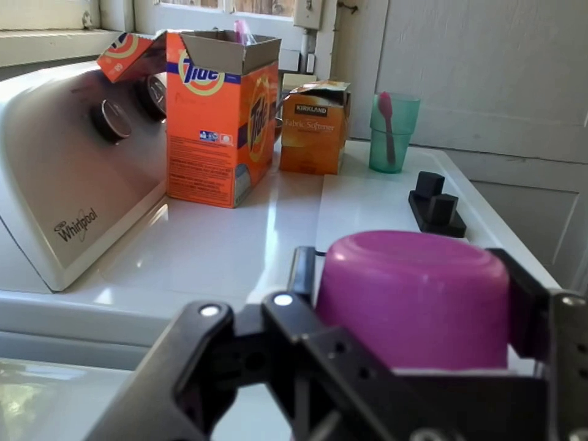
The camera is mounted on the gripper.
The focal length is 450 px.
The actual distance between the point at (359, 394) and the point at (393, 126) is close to 79.0 centimeters.
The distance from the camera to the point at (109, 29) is 112.2 centimeters.
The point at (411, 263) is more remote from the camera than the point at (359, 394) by 4.7 centimeters.
